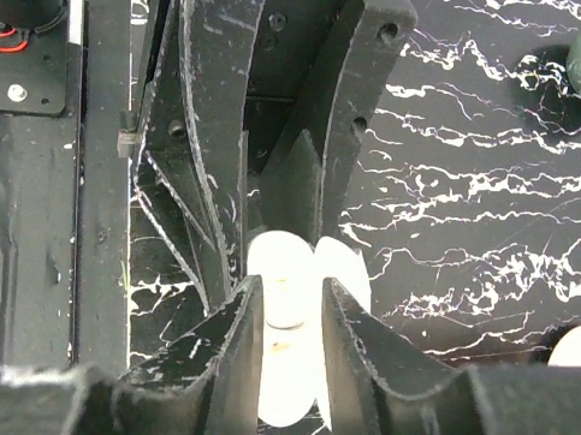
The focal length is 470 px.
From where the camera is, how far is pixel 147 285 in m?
0.40

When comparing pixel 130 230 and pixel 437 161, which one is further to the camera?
pixel 437 161

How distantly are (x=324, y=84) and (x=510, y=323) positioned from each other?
466 mm

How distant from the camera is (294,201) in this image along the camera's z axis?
0.584ft

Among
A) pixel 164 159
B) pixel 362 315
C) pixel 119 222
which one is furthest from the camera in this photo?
pixel 119 222

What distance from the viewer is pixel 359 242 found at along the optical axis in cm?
47.9

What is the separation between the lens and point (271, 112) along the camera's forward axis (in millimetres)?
180

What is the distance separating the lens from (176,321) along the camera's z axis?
401 millimetres

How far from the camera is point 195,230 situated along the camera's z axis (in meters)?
0.18

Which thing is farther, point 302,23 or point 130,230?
point 130,230

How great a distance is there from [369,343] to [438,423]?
4.7cm

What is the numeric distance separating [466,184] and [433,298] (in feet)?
0.47

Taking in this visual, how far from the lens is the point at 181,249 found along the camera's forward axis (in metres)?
0.18

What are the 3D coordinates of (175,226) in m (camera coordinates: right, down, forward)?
(-0.045, 0.004, 0.184)

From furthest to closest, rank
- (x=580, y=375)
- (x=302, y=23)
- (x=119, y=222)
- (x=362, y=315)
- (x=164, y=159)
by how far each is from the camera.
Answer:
1. (x=119, y=222)
2. (x=164, y=159)
3. (x=302, y=23)
4. (x=362, y=315)
5. (x=580, y=375)

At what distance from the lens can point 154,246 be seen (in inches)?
16.06

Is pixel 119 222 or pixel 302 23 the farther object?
pixel 119 222

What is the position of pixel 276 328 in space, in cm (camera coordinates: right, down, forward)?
(-0.5, 3.6, 15.3)

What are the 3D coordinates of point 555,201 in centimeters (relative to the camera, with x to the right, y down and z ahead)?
(33.6, -2.1, 59.2)

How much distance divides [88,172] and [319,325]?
31.5cm

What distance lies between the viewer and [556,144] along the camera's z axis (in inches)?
24.19

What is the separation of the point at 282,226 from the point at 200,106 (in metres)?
0.07

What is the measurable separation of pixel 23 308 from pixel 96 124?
16.6cm
